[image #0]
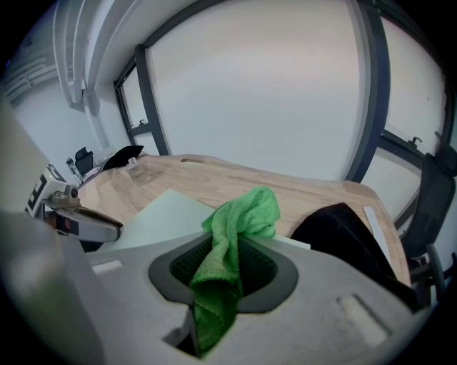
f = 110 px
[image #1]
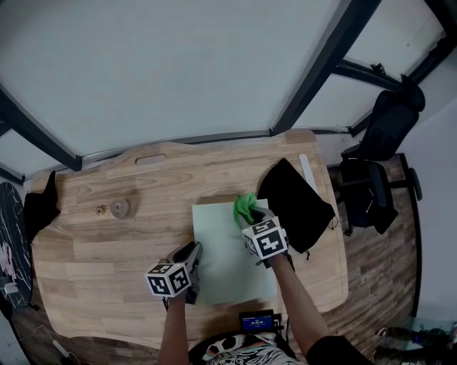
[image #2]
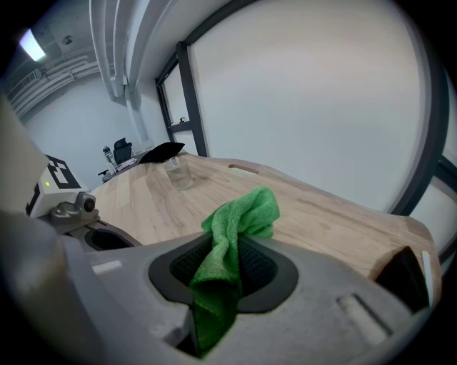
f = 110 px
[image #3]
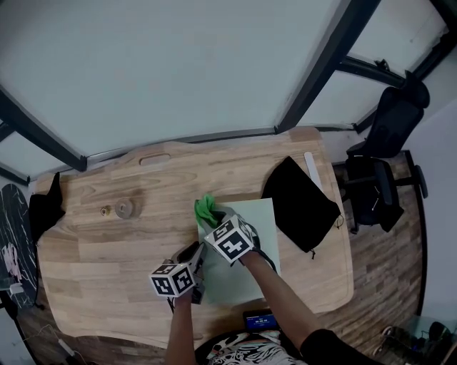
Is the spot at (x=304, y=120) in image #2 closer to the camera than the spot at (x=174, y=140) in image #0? yes
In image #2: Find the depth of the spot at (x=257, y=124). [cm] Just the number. 64.7
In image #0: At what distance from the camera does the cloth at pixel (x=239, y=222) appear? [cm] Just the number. 10.1
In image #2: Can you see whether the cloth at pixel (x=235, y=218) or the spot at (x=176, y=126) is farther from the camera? spot at (x=176, y=126)
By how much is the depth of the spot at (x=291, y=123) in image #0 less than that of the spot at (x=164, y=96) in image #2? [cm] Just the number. 76.4
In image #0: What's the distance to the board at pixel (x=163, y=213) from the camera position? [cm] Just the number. 15.5
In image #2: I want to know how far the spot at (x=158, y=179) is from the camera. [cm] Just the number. 39.7
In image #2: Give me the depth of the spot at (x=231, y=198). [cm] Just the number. 25.6
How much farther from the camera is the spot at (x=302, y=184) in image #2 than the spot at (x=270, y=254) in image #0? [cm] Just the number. 19.5
